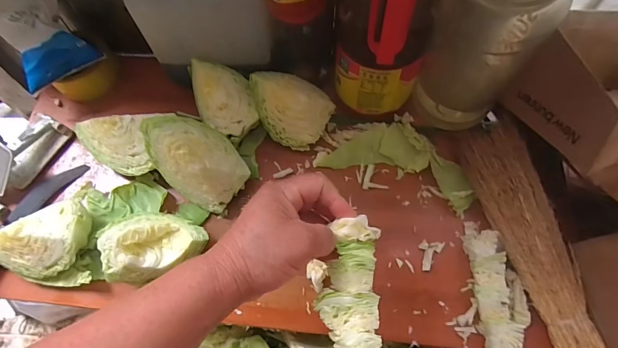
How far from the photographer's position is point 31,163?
20.47 inches

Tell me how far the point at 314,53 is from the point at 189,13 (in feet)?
0.601

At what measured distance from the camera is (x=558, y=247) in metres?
0.408

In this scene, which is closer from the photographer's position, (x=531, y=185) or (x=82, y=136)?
(x=531, y=185)

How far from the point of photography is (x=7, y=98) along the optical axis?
71.2cm

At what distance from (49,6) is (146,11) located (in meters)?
0.182

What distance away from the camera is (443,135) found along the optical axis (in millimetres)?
512

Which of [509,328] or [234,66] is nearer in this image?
[509,328]

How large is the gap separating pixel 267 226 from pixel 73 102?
1.599ft

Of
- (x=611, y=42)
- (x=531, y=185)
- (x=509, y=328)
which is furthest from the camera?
(x=611, y=42)

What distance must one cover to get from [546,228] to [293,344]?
328mm

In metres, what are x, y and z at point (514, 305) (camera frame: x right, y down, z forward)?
(0.236, 0.152, 0.420)

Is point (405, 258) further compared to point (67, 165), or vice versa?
point (67, 165)

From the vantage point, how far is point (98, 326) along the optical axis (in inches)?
8.59

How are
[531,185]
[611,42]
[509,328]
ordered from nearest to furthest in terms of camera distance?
[509,328] < [531,185] < [611,42]

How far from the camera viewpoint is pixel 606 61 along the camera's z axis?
504 mm

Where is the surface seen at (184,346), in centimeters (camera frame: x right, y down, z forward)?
(-8.4, 11.5, 24.0)

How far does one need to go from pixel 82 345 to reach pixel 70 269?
0.293 metres

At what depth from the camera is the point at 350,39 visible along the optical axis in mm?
420

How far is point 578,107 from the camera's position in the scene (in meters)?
0.387

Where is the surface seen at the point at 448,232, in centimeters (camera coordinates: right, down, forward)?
(17.8, 7.5, 46.5)

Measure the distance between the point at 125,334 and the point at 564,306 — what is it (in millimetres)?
424

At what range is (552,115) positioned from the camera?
415mm
